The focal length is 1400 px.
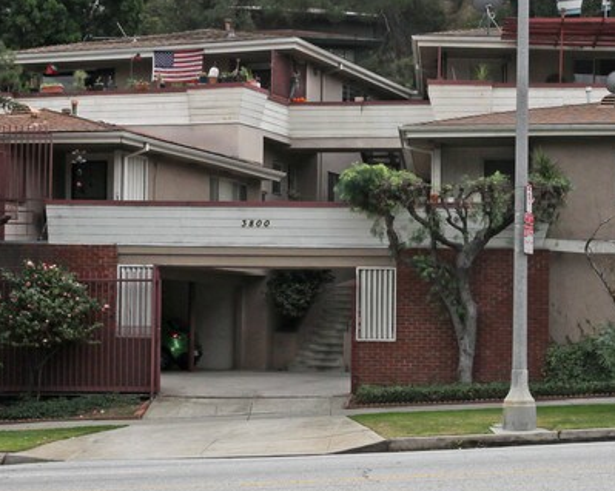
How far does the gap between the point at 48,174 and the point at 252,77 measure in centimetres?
1029

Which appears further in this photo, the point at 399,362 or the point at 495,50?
the point at 495,50

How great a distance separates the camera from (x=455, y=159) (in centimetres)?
2950

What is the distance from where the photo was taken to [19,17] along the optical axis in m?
51.3

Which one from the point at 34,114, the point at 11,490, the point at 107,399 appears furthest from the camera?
the point at 34,114

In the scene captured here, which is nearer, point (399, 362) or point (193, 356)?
point (399, 362)

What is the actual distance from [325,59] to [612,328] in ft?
66.4

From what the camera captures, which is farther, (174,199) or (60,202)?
(174,199)

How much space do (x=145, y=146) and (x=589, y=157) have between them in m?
10.1

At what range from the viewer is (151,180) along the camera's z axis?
33.1m

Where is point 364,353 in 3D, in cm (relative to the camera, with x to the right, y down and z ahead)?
(111, 210, 2730)

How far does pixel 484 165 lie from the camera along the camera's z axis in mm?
29678

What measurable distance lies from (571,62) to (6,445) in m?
22.7

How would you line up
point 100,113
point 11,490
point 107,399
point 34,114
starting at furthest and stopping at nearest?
point 100,113, point 34,114, point 107,399, point 11,490

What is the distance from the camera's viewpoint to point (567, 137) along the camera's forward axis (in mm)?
28264

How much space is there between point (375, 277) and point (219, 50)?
16.1 m

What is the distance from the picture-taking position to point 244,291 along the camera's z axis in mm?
35551

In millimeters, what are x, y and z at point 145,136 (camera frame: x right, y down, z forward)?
(-3731, -2529, 32507)

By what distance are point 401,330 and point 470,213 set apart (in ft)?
8.85

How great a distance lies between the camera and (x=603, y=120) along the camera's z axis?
28013 millimetres

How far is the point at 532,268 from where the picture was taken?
90.5ft

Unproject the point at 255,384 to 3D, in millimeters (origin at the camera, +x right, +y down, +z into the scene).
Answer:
(-1122, 2983, 30233)

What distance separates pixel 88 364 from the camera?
92.0 ft
